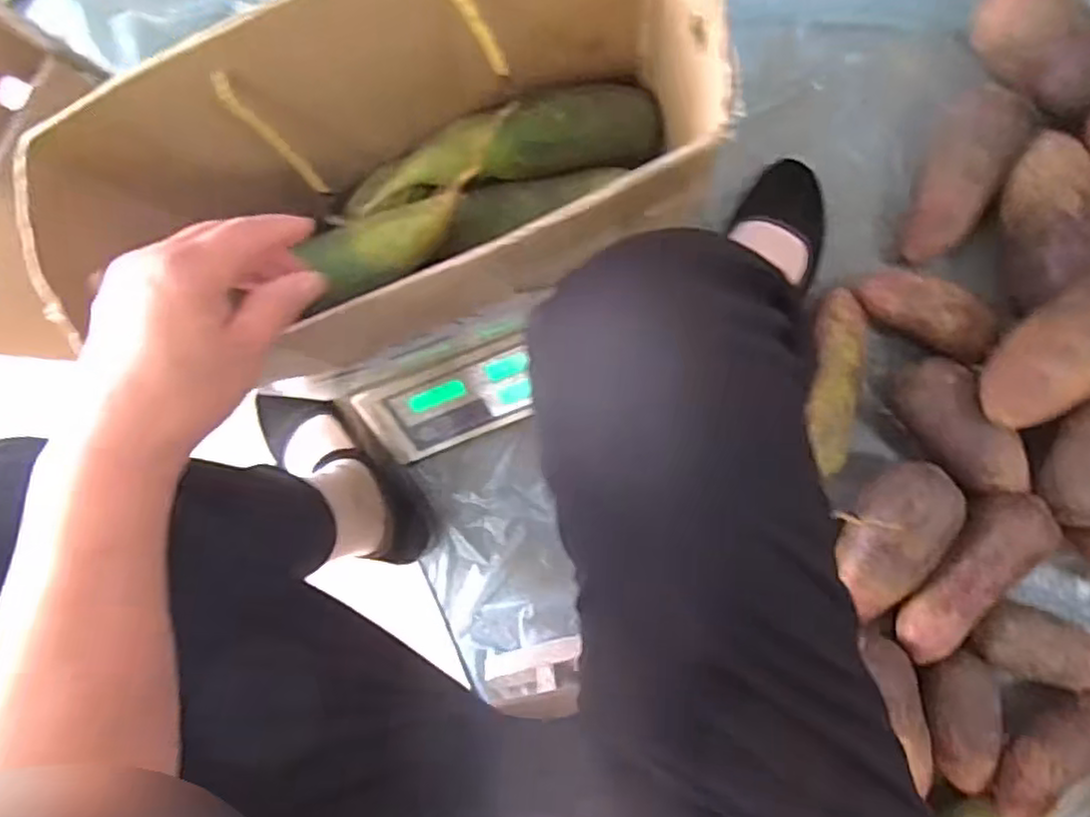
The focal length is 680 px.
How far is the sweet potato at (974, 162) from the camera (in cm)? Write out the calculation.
Endpoints: (1009, 89), (905, 262)
Physical span: about 18.0 cm
Span in the image = sqrt((1009 - 905)^2 + (262 - 89)^2) = 202 px
Distance from the camera = focal length * physical span / span in the image = 680 * 18.0 / 202 = 60.6 cm
